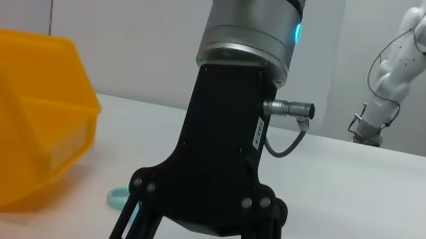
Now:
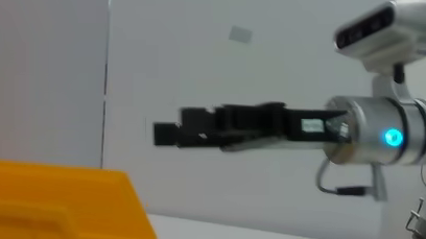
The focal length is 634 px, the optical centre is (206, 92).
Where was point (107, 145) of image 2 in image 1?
[55, 20]
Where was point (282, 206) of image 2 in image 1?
hidden
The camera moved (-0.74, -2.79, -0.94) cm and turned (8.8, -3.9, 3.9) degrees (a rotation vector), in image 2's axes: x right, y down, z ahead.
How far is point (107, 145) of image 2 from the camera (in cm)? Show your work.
In image 1: (55, 20)
Lens distortion: small
Corrected for the turn = (55, 20) rotated by (-8.8, 3.9, -3.9) degrees = (99, 127)
Parallax in y = 127 - 145 = -18 px
Pixels from centre = 127 - 92 = 35 px
Depth = (focal length * move down - pixels from centre * move ahead) / parallax = (634 * (-2.79) - 35 * (-0.94)) / (-18) = (-1768.86 - (-32.9)) / (-18) = -1735.96 / (-18) = 96.4 cm
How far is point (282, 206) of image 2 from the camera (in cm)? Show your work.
In image 1: hidden, so can't triangulate
Estimated depth: about 88.7 cm
